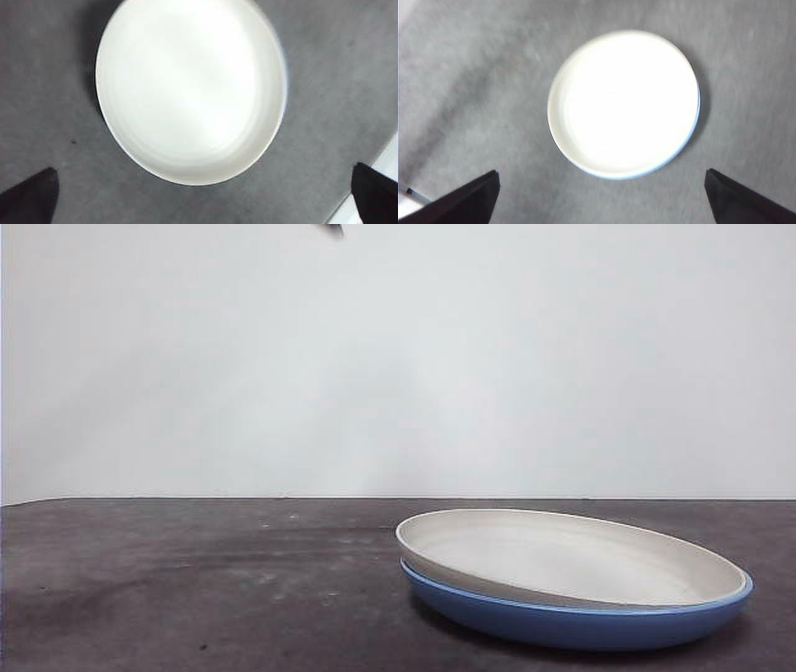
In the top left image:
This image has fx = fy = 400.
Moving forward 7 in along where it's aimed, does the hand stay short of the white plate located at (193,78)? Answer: yes
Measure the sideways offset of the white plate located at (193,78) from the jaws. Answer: left: 1.6 cm
